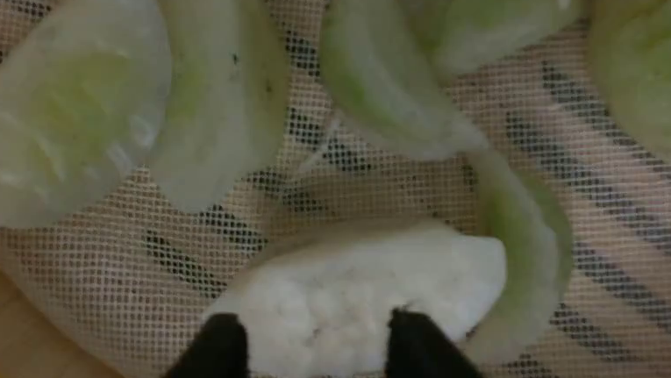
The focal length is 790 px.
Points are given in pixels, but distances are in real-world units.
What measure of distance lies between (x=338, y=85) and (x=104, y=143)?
0.144 feet

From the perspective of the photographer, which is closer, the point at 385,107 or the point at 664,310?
the point at 385,107

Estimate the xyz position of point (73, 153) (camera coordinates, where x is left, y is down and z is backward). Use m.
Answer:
(0.046, -0.006, -0.138)

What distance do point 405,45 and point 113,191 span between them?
0.061m

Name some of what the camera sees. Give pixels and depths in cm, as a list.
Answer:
- whitish dumpling [351, 283]: 15.1 cm

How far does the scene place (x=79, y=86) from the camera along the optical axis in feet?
0.458

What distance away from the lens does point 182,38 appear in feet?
0.469

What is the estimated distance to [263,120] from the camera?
0.143m

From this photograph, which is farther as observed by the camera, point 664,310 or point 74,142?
point 664,310

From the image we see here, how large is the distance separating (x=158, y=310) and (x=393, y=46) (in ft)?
0.224

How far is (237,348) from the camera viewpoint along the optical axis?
0.336 ft

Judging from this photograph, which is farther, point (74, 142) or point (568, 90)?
point (568, 90)

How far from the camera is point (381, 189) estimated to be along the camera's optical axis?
6.37 inches

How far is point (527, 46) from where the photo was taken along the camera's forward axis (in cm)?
15.6

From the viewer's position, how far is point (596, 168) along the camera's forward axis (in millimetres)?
164

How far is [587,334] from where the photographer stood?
16.9 centimetres

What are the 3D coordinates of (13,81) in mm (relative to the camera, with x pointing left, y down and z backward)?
(58, -19, -140)
